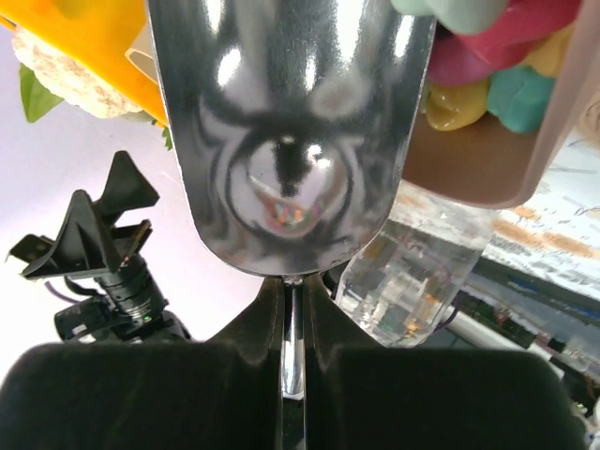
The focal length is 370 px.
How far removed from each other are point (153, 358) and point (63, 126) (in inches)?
32.02

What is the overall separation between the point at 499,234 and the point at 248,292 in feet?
2.322

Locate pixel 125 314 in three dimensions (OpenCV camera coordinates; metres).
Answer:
(-0.222, 0.108, 0.463)

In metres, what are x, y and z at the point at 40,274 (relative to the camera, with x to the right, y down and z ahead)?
(-0.268, 0.046, 0.376)

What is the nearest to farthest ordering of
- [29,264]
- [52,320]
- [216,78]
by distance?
[216,78] < [29,264] < [52,320]

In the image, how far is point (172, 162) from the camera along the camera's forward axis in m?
0.777

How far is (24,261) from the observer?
16.44 inches

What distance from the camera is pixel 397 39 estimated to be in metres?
0.075

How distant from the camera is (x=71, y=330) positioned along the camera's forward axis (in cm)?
43.7

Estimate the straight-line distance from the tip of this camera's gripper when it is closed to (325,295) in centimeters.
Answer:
4.0

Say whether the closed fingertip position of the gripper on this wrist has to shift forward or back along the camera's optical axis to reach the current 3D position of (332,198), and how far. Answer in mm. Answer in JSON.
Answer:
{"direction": "back", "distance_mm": 52}

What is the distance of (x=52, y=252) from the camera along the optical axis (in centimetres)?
36.9

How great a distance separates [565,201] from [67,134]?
2.597 feet

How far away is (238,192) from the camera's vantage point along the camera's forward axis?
9.5cm

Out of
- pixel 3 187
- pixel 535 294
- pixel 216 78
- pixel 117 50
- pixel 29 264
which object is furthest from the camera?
pixel 3 187

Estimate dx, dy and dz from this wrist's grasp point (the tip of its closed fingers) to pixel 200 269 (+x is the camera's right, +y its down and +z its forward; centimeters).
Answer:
(-23.2, 7.5, 70.8)

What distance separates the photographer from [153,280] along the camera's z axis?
0.483 meters

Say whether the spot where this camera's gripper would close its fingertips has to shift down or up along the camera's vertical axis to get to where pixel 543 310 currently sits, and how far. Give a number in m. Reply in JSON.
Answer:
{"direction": "down", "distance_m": 0.097}

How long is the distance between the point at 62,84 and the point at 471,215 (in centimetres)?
32.7

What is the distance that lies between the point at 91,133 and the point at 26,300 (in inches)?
14.26

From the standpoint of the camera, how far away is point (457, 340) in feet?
8.412

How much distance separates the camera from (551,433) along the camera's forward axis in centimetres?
2.9

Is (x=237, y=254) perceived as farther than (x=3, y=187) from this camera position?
No

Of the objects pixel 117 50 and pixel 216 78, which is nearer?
pixel 216 78

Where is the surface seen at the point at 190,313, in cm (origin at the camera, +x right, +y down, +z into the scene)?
(-26.1, 20.1, 87.5)

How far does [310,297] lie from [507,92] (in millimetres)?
84

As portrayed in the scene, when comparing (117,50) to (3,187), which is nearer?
(117,50)
